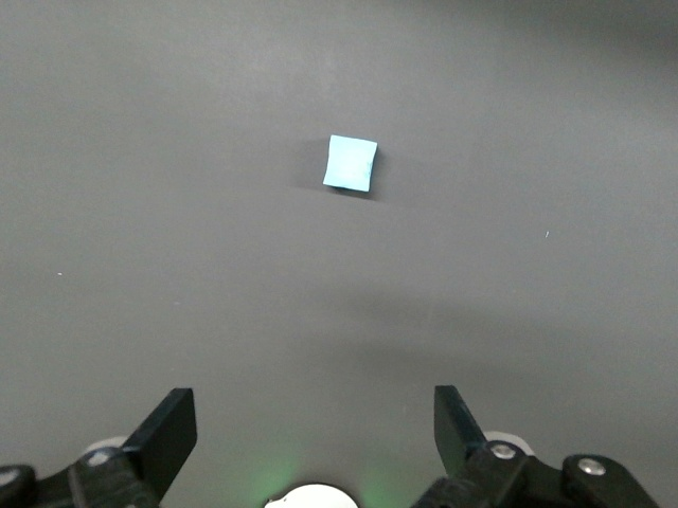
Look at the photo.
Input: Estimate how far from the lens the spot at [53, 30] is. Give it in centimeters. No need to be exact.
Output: 56
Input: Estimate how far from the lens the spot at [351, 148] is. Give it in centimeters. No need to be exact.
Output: 55
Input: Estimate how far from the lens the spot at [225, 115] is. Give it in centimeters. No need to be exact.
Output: 57
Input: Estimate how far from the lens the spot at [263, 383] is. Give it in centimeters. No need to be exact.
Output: 65
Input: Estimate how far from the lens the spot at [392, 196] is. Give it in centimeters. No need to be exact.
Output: 58
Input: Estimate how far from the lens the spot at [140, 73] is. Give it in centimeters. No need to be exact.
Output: 56
